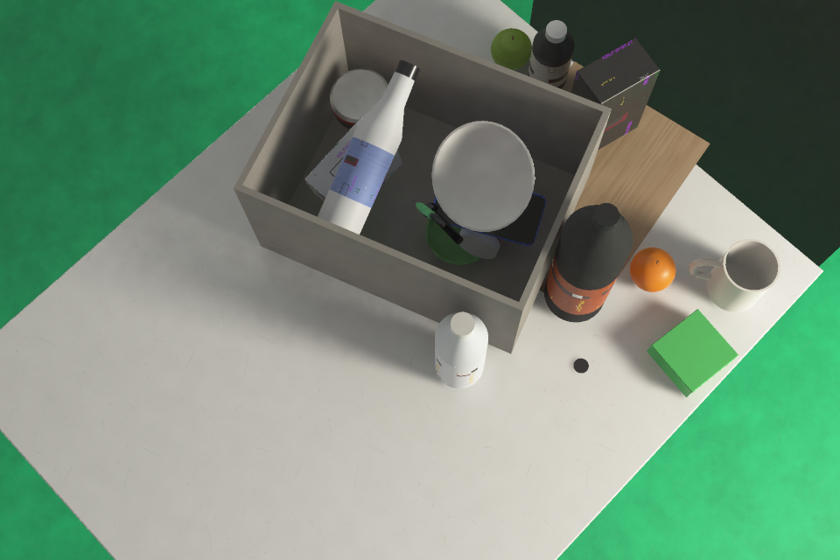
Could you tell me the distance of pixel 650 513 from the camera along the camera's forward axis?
7.093ft

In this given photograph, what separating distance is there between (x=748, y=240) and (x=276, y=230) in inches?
25.46

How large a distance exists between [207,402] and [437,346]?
36.2 centimetres

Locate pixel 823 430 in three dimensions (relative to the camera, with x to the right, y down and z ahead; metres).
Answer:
(0.836, 0.311, 2.207)

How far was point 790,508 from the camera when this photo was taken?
2160mm

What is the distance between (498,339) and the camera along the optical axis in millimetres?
1473

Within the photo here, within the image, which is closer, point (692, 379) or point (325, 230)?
point (325, 230)

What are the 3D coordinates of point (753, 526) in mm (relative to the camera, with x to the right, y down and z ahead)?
(673, 497, 2151)

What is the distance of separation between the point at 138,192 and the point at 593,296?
4.358 ft

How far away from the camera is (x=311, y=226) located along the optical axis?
4.486 ft

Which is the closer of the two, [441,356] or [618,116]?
[441,356]

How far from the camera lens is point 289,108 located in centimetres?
141.6

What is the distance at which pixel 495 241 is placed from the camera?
148.1 centimetres

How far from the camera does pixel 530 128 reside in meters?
1.518

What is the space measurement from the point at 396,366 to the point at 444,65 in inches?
16.73

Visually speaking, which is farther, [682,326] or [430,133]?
[430,133]

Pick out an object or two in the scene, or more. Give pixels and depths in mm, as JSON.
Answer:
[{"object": "can", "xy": [356, 94], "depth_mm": 1491}, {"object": "bottle", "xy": [460, 349], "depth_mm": 1337}]

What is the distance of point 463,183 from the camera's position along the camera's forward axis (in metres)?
1.450
